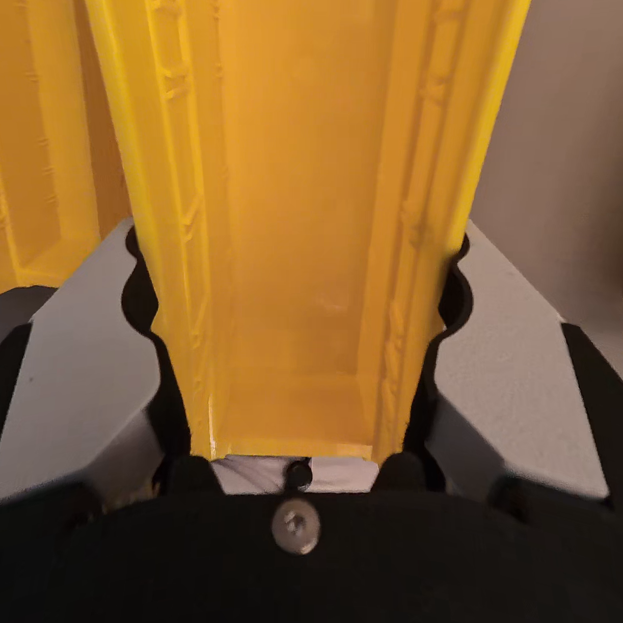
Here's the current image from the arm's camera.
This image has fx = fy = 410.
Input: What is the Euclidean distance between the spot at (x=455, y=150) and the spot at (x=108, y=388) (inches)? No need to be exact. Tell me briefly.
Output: Straight line: 4 inches.
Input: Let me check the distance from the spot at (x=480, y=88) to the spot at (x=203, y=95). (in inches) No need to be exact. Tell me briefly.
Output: Close to 4 inches.
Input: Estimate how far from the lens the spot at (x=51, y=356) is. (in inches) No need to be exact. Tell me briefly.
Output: I'd say 3 inches.
